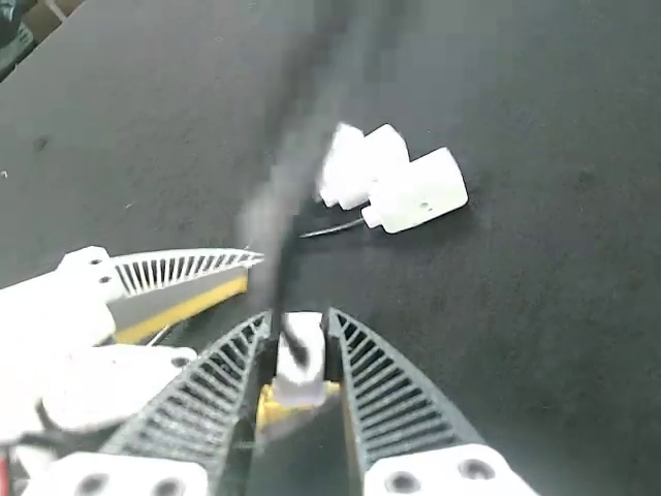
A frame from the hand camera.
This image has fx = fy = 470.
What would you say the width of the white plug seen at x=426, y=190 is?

3.1 cm

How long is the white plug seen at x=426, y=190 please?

5.5 cm

